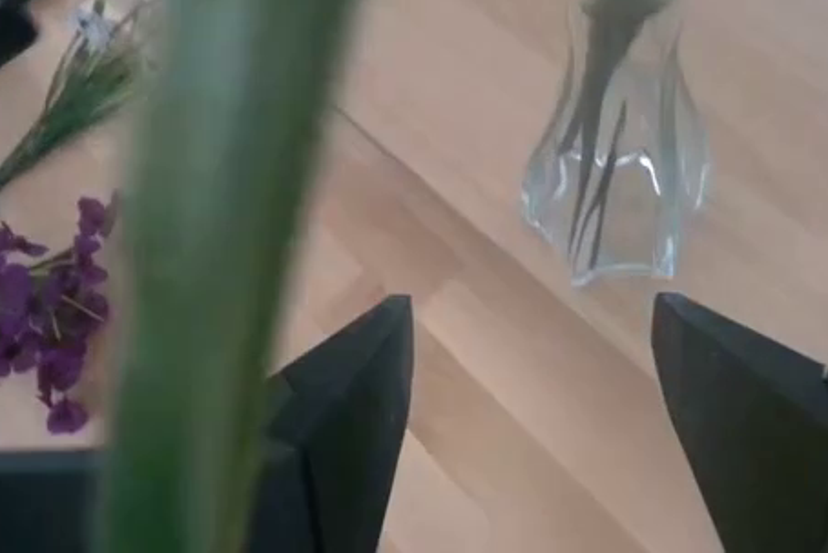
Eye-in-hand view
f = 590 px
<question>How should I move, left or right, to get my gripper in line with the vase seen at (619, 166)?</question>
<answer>right</answer>
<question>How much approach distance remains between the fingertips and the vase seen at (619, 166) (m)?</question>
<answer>roughly 0.12 meters</answer>
